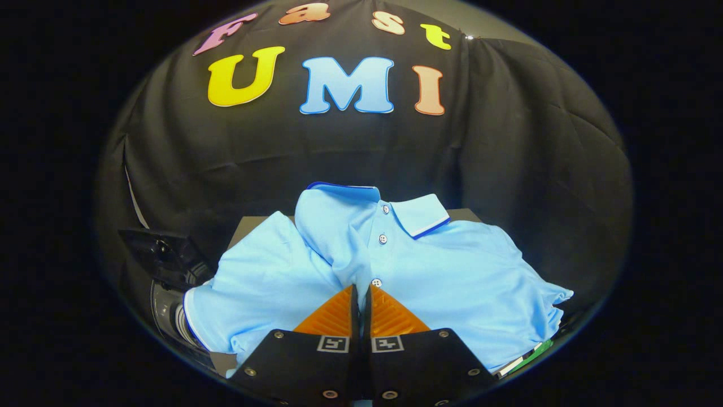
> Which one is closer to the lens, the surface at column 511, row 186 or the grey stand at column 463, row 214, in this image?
The grey stand at column 463, row 214.
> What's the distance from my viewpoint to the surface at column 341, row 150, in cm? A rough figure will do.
About 68 cm.
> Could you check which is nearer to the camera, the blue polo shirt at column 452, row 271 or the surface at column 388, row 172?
The blue polo shirt at column 452, row 271.
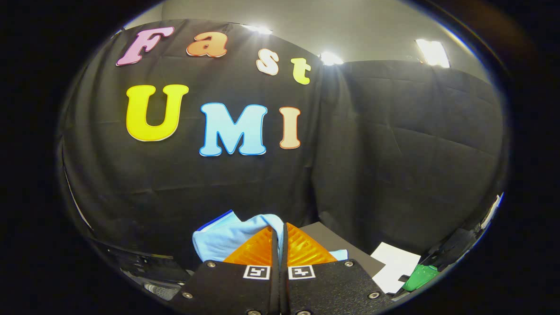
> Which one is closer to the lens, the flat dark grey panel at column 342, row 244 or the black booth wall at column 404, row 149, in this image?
The flat dark grey panel.
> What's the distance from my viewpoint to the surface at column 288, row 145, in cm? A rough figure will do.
About 97 cm.
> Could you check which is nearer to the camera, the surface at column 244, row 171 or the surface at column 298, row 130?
The surface at column 244, row 171.
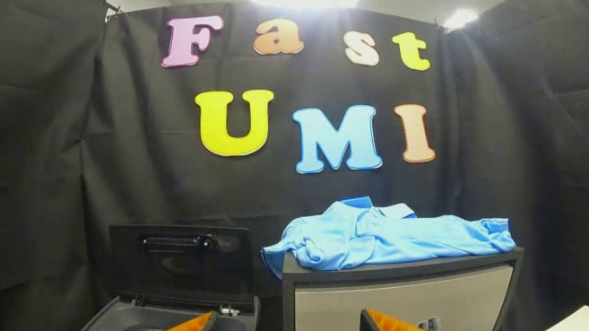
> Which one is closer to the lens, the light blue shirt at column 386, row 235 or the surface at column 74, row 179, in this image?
The light blue shirt at column 386, row 235.
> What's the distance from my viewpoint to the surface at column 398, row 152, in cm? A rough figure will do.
About 121 cm.
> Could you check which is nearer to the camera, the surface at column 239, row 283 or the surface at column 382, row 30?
The surface at column 239, row 283.
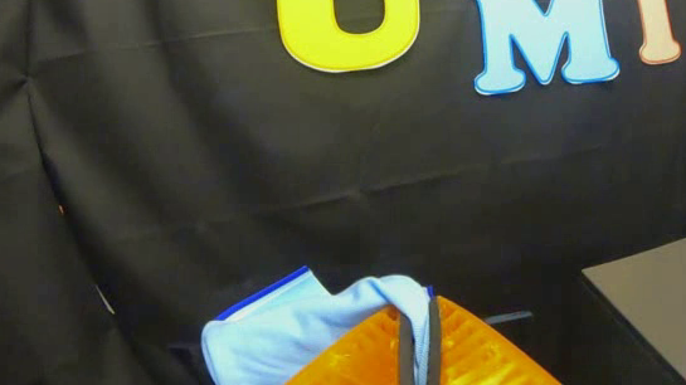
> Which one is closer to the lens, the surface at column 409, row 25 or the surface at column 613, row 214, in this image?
The surface at column 409, row 25.
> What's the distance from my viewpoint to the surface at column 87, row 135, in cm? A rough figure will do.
About 62 cm.
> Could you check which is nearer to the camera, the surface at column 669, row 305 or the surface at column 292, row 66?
The surface at column 669, row 305.
